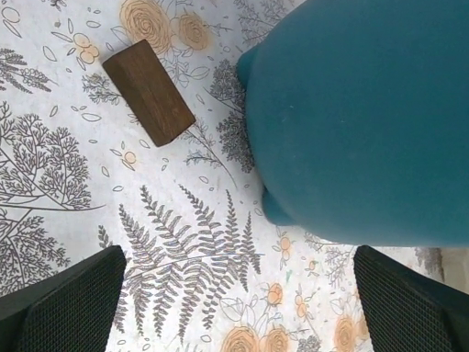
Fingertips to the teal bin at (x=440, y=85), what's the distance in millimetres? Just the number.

128

